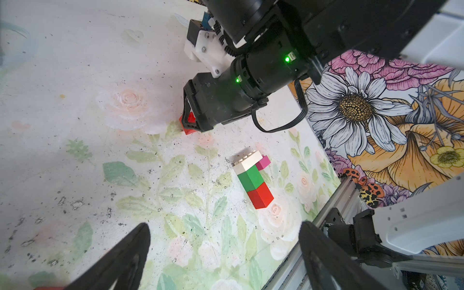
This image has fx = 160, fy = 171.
<question>I need the approach-axis distance from the fingertips to the red lego brick at [260, 195]. Report lengths in m. No need to be exact.</question>
<answer>Roughly 0.18 m</answer>
<question>To center the gripper on the red lego brick at [260, 195], go left or right?</question>
<answer>Right</answer>
